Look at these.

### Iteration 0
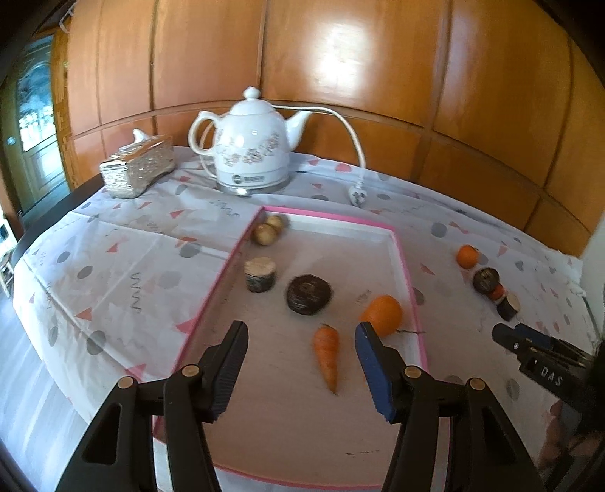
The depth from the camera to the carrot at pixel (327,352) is 175 mm.

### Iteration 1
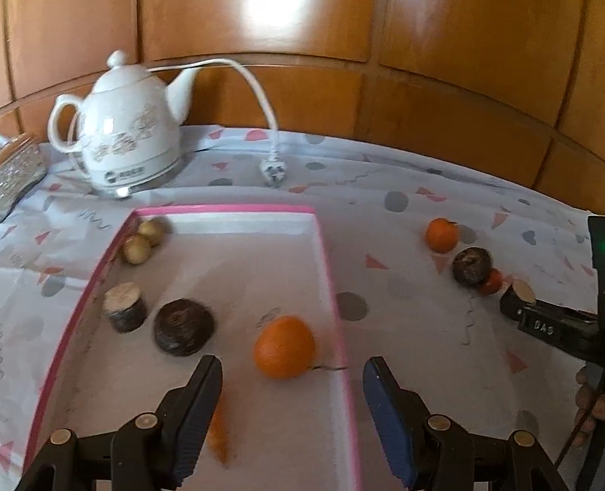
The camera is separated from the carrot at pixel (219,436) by 142 mm.
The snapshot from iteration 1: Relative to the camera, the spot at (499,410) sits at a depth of 173 mm.
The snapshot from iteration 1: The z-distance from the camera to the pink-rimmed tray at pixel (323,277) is 228 mm.
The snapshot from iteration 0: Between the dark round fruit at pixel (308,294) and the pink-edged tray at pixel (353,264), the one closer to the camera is the dark round fruit.
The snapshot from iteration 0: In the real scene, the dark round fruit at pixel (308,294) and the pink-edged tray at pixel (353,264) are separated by 91 mm, point to point.
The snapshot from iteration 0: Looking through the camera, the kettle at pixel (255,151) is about 351 mm away.
